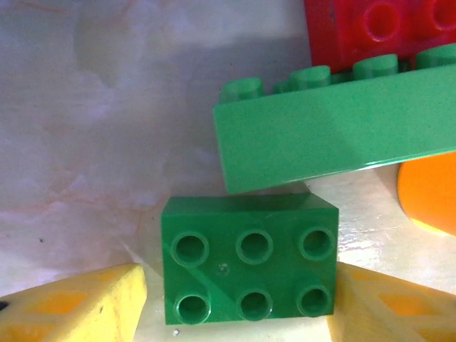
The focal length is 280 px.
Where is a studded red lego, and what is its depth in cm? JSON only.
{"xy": [350, 31], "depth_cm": 6.8}
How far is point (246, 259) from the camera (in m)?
0.072
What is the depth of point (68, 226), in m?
0.089
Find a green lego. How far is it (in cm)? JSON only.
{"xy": [251, 258], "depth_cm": 7.2}
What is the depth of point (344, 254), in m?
0.098
